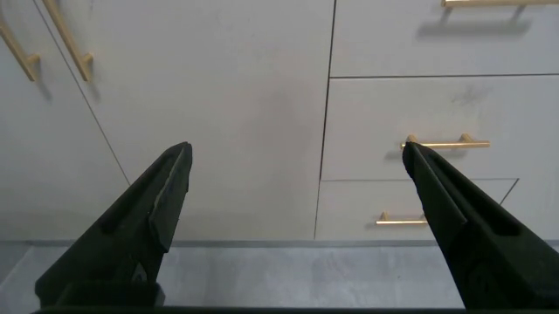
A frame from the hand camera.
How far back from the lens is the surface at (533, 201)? 23.4 inches.
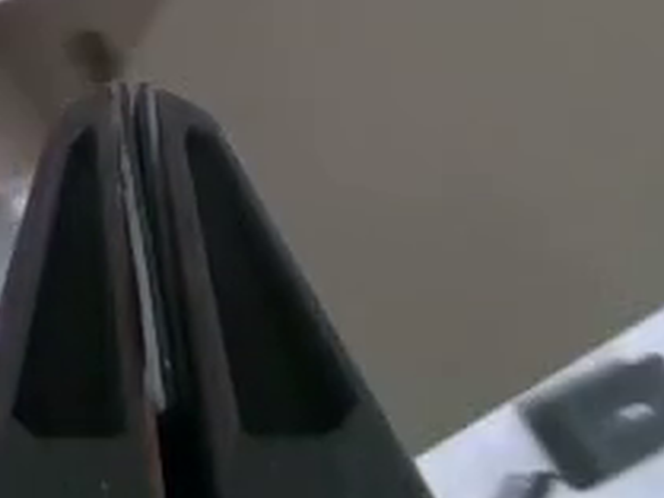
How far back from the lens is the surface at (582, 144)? 26.4 inches.
